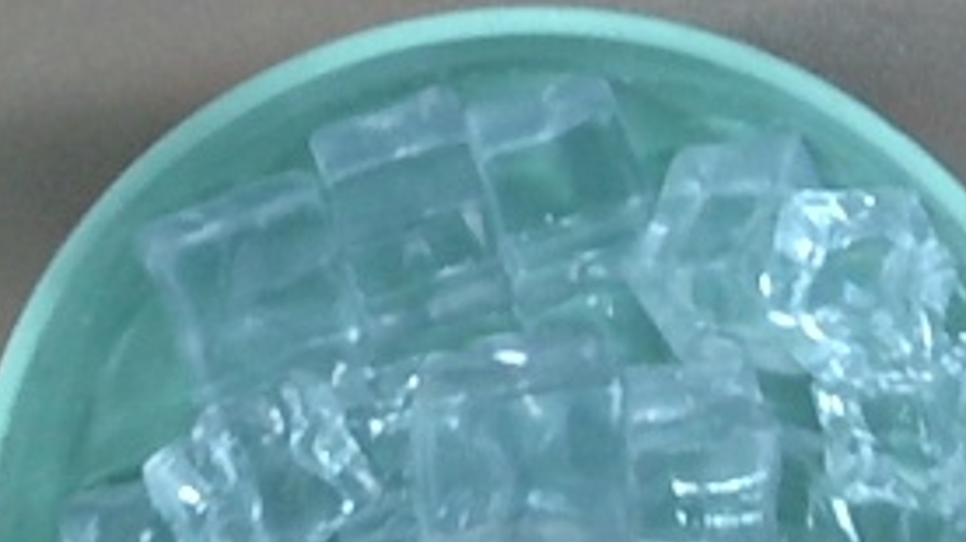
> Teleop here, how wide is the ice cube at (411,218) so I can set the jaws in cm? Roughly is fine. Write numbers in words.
two centimetres
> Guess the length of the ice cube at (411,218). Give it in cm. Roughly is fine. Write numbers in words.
three centimetres
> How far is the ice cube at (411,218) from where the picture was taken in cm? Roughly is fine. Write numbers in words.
seventeen centimetres
